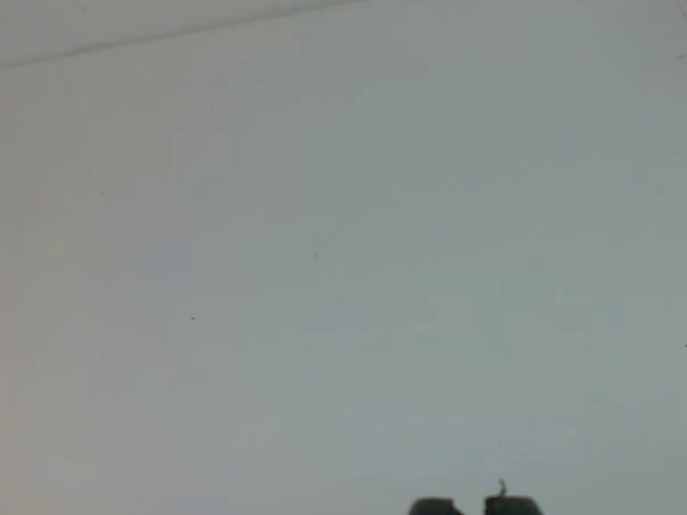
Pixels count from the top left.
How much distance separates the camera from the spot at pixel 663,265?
It's 34.9 centimetres away.
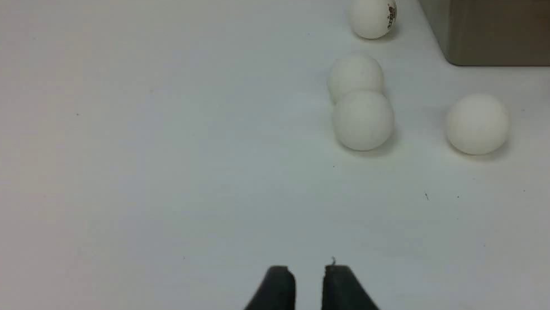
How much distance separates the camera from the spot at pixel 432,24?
It's 43.4 centimetres away.
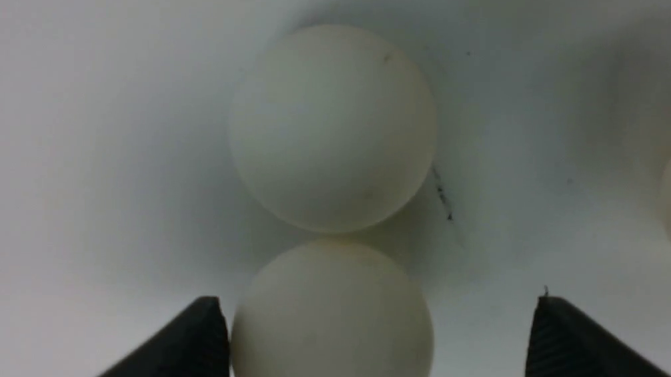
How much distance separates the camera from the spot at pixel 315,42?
It's 11.3 centimetres away.
